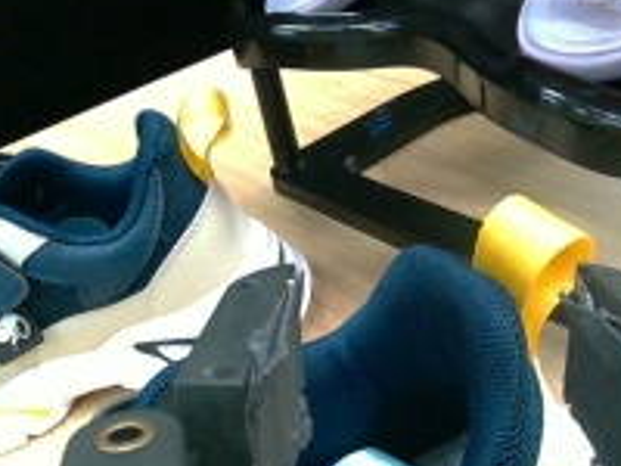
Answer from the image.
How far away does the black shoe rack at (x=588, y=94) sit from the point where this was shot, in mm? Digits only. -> 200
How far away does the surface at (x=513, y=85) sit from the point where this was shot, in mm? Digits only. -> 219
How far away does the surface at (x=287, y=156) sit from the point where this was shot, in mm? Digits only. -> 399
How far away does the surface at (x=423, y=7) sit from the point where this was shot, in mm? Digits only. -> 272
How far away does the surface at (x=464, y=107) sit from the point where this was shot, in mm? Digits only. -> 440
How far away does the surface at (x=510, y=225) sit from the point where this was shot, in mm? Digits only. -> 146
